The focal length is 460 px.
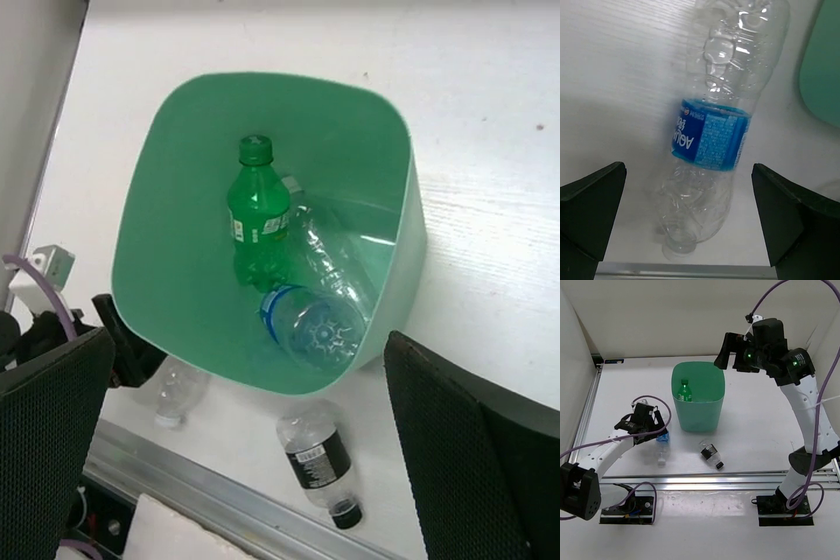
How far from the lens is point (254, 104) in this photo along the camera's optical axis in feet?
1.186

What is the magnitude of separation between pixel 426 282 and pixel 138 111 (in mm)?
491

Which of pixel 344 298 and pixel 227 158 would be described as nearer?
pixel 227 158

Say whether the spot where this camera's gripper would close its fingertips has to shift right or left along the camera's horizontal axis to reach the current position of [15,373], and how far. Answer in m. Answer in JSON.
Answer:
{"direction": "left", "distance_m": 0.050}

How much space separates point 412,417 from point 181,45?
0.693 meters

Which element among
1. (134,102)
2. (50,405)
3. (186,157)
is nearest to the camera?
(50,405)

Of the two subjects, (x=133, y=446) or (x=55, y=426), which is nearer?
(x=55, y=426)

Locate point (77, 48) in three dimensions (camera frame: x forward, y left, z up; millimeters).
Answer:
(776, 349, 399)

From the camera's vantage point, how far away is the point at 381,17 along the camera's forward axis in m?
0.559

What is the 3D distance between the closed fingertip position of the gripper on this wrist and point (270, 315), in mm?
289

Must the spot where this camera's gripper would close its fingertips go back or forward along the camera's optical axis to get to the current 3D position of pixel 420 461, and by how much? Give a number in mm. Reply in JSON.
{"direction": "back", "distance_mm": 34}

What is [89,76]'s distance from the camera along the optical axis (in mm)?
734

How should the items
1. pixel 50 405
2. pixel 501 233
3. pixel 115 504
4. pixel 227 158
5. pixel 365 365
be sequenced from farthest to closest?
pixel 115 504, pixel 365 365, pixel 501 233, pixel 227 158, pixel 50 405

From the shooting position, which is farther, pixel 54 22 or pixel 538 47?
pixel 54 22

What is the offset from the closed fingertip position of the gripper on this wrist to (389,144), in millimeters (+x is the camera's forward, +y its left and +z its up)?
(196, -93, 120)

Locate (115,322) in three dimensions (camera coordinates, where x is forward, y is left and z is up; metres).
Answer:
(0.435, 0.159, -0.041)

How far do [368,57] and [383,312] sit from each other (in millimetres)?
396

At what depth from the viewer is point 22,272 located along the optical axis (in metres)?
0.404

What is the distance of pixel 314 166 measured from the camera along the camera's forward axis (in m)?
0.471

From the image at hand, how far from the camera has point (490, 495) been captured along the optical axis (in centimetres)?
7.9

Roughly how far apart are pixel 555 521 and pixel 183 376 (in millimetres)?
576

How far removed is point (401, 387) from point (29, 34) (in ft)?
2.851

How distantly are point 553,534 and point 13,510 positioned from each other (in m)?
0.098

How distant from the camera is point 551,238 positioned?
46.6cm

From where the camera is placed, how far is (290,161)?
46.2 cm

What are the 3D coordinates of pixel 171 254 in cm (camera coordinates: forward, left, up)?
(38.7, 9.3, 2.1)

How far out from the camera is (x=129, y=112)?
0.694 m
